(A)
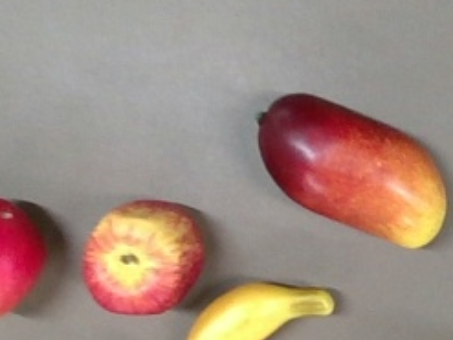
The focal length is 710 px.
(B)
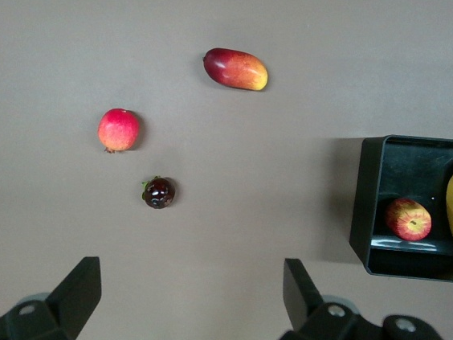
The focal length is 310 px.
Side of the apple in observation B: right.
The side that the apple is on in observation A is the left.
